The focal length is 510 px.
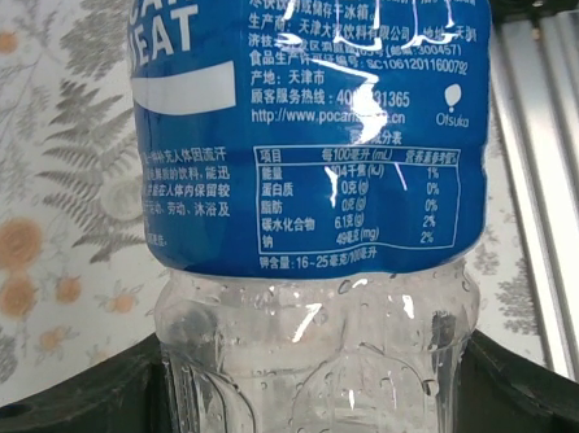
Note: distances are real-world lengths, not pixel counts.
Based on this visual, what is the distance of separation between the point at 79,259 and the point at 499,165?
1.046 ft

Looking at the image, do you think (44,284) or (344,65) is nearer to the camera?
(344,65)

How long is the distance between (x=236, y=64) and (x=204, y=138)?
0.036 feet

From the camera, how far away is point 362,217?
7.2cm

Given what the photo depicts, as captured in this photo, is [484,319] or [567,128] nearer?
[484,319]

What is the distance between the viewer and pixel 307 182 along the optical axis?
2.72 inches

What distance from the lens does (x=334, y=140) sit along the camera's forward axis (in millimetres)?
69

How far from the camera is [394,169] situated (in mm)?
72

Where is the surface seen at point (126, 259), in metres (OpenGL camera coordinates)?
(-0.120, -0.033, -0.381)

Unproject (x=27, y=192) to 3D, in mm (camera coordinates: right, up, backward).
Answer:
(-202, 18, -405)

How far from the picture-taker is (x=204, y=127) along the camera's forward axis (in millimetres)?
72

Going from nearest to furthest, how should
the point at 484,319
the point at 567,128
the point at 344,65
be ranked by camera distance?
the point at 344,65 → the point at 484,319 → the point at 567,128

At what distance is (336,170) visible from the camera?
69mm

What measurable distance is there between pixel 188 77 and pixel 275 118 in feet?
0.047

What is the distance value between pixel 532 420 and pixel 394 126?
4.7cm

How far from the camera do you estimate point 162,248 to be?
82 mm

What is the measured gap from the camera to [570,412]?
6.9 cm

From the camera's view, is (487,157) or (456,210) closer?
(456,210)

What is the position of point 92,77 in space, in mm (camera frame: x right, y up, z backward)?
(-158, 112, -428)

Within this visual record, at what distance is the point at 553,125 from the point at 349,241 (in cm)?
36.4

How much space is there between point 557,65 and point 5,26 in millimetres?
450

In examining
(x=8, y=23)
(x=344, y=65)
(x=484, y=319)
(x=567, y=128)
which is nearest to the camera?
(x=344, y=65)

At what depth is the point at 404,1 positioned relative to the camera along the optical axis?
2.77 inches
